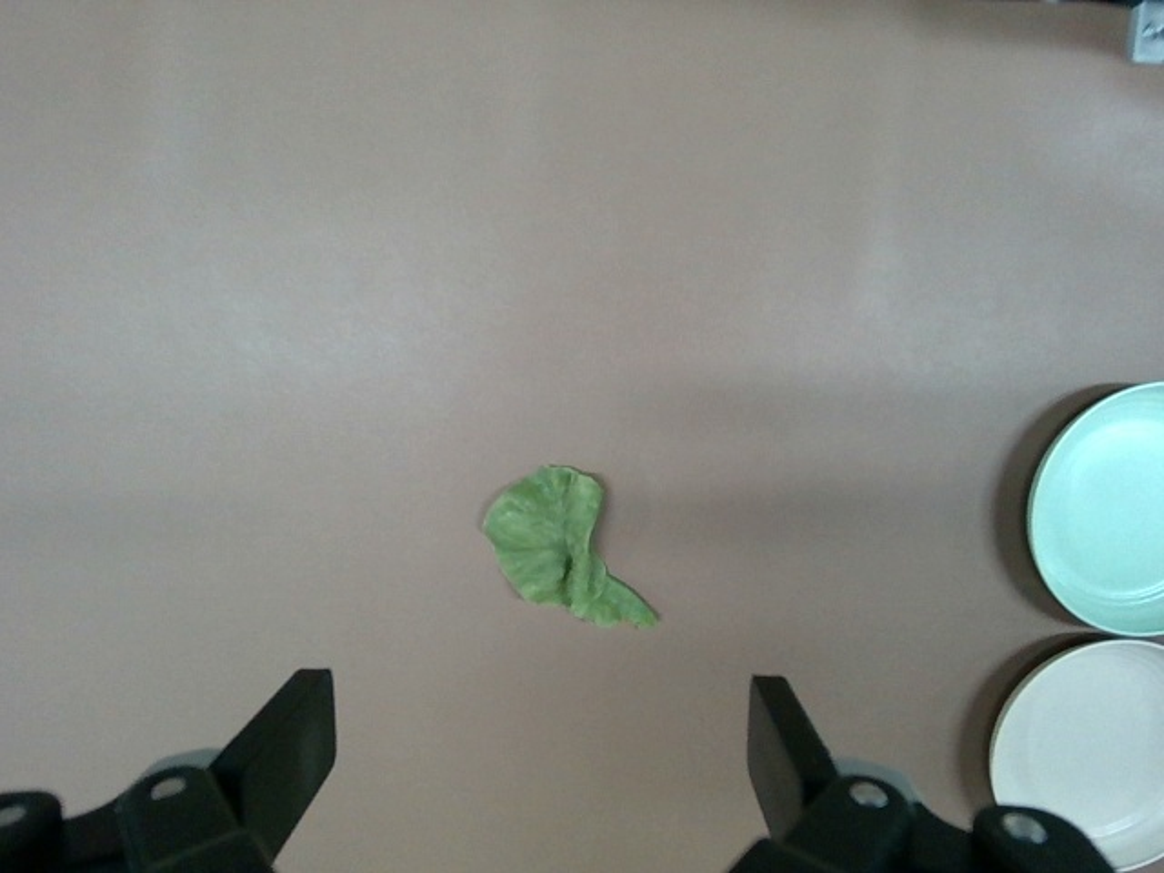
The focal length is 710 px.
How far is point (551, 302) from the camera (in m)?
0.517
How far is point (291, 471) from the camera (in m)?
0.519
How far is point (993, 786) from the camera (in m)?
0.554
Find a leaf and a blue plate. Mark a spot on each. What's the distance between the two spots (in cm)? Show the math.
Leaf: at (539, 526), depth ≈ 52.4 cm
Blue plate: at (1097, 495), depth ≈ 55.0 cm
Offset in the image plane ≈ 43.8 cm
Depth offset = 55.0 - 52.4 = 2.6 cm
Distance = sqrt(offset in the image plane^2 + depth offset^2) = sqrt(43.8^2 + 2.6^2) = 43.9 cm
